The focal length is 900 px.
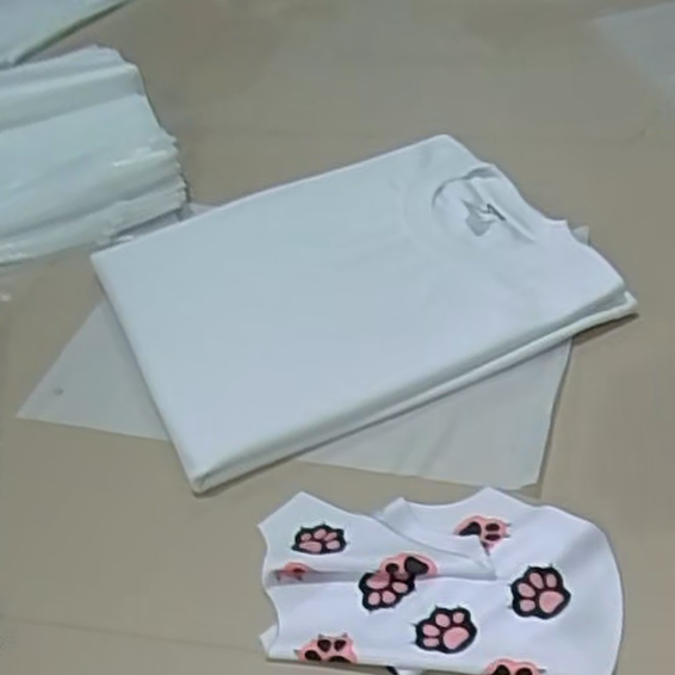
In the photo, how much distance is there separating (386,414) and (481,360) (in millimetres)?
84

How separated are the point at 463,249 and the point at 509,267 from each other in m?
0.052

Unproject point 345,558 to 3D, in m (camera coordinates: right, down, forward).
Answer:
(0.005, 0.139, 0.558)

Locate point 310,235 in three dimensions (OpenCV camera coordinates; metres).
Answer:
(-0.023, -0.089, 0.799)

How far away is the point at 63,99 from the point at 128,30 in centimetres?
42.8

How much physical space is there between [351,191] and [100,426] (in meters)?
0.318

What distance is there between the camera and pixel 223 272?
0.779 meters

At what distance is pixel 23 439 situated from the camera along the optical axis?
0.670 m

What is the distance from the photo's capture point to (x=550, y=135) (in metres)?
0.959

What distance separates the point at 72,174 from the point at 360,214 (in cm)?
29.8

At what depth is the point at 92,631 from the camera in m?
0.551

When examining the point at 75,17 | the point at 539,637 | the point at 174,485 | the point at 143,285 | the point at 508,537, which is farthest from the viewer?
the point at 75,17

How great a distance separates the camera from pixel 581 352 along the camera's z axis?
68.3cm

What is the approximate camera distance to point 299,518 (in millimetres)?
594

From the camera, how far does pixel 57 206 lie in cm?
87.9

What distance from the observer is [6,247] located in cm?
85.1

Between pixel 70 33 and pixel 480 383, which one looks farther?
pixel 70 33

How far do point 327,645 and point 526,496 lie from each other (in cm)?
16.8

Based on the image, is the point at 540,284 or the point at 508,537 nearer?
the point at 508,537

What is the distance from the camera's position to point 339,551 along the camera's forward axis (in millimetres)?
563

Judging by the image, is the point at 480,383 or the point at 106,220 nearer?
the point at 480,383

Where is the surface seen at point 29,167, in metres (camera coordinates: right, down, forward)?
(-0.304, -0.167, 0.925)

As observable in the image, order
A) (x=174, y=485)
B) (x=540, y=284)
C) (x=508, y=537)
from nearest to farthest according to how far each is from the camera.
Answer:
(x=508, y=537) → (x=174, y=485) → (x=540, y=284)
